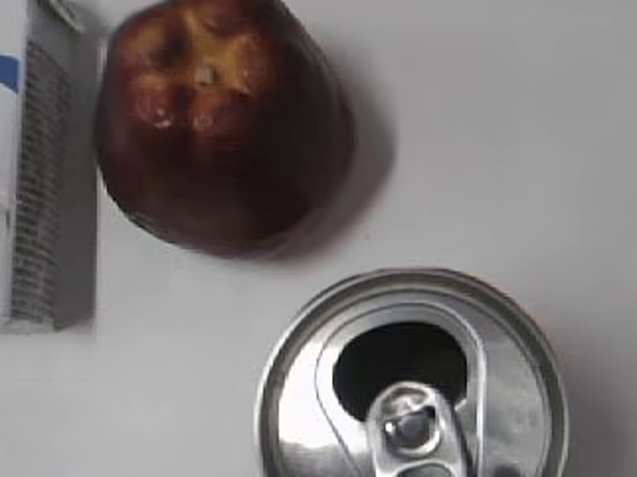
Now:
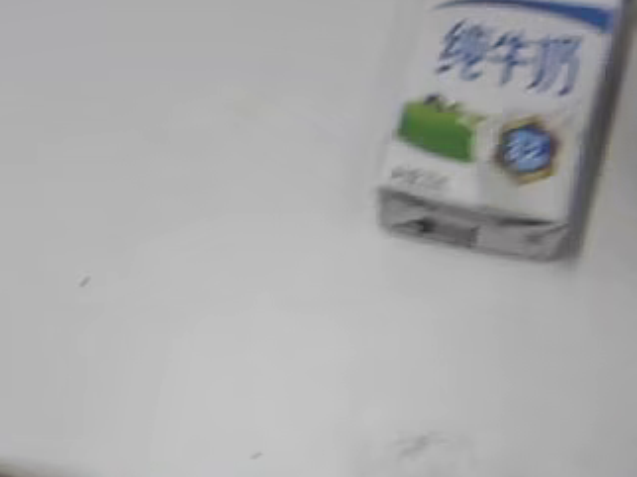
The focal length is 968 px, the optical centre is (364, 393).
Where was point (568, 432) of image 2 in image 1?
out of view
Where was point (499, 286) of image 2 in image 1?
[10, 367]
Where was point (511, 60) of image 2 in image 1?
out of view
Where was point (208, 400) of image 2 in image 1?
out of view
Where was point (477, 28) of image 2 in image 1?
out of view
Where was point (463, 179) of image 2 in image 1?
out of view
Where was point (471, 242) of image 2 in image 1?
out of view
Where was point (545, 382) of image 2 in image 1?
[79, 466]
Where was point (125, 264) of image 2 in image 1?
out of view
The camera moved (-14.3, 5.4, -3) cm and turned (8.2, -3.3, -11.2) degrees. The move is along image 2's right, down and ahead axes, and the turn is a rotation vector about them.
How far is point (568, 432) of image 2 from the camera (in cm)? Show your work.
Match in image 1: out of view, so can't triangulate
Depth ≈ 33.4 cm
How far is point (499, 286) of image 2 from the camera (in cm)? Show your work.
Match in image 1: (10, 367)
Lens distortion: small
With the camera's turn undone = (10, 367) rotated by (-8.2, 3.3, 11.2) degrees = (69, 442)
Shift in x = 69 - 499 = -430 px
Pixels from centre = 69 - 364 = -295 px
Depth = (focal length × move right - pixels from centre × move ahead) / shift = (968 × (-14.3) - (-295) × (-3)) / (-430) = (-13842.4 - 885) / (-430) = -14727.4 / (-430) = 34.2 cm
